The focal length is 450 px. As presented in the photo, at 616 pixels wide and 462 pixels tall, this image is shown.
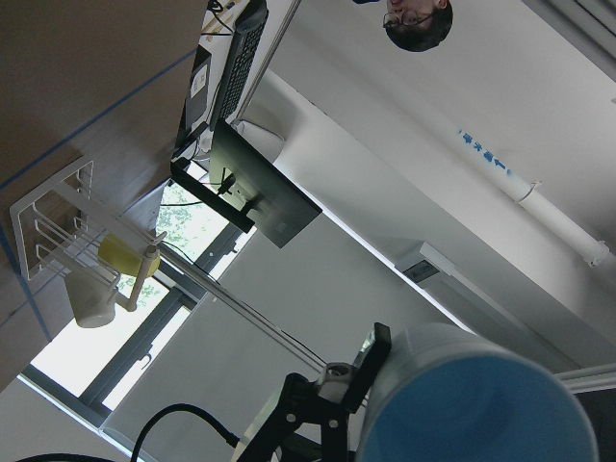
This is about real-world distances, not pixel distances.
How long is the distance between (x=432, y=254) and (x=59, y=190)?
2.32 meters

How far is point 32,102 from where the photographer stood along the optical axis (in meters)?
0.48

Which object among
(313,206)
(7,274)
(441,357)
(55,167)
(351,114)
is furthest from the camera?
(351,114)

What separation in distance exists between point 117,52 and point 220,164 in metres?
0.64

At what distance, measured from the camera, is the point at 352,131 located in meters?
2.39

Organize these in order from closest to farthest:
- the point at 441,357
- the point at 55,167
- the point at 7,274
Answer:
1. the point at 441,357
2. the point at 55,167
3. the point at 7,274

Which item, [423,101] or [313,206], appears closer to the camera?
[313,206]

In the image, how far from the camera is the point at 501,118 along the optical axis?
264.6cm

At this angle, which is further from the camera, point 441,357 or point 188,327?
point 188,327

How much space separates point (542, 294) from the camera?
98.16 inches

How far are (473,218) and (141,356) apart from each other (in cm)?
201.0

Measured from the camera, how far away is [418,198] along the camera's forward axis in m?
2.46

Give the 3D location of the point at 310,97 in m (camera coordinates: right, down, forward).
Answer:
(0.010, -0.720, 2.371)

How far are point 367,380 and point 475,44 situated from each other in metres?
2.59

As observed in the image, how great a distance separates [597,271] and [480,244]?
2.524ft

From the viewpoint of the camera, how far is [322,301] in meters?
2.87

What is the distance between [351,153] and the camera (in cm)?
246.9

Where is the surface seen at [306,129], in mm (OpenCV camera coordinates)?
(-11, -585, 2513)

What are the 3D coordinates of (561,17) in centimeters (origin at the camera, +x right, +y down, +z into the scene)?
(24.9, -21.2, 43.7)

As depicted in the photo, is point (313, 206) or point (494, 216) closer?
point (313, 206)

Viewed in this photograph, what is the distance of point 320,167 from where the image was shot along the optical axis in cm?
268.2

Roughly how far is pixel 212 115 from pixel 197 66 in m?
0.56

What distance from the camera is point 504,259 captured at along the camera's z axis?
8.060 ft
